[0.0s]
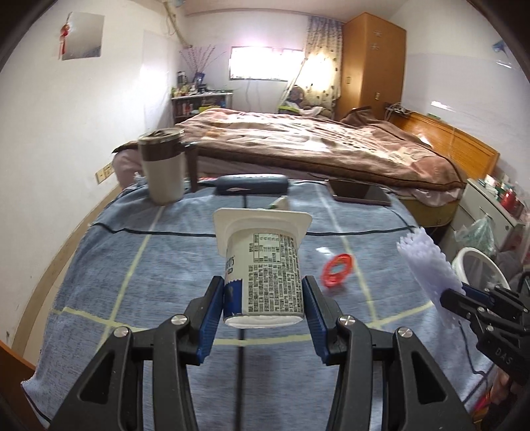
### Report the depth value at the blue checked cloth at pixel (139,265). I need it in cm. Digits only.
23.8

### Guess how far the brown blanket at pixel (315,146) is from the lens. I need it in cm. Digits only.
95.0

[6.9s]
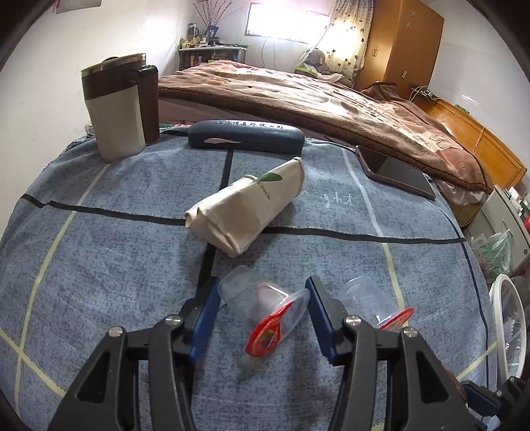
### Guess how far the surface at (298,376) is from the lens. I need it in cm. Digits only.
9.4

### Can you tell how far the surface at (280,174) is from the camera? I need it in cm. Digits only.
13.5

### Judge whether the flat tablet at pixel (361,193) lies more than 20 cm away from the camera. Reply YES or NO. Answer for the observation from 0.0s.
YES

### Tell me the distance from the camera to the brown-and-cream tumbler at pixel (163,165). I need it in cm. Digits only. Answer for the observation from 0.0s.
31.2

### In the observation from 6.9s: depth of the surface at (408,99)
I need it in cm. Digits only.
132.6

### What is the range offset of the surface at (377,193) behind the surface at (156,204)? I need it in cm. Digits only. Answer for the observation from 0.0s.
8.1

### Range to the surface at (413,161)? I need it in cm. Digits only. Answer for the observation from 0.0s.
96.7

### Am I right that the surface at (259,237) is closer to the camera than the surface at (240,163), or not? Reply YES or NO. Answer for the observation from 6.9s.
YES

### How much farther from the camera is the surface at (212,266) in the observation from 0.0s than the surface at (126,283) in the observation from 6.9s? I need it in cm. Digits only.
13.7

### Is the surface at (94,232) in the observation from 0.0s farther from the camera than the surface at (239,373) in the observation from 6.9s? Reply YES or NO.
YES

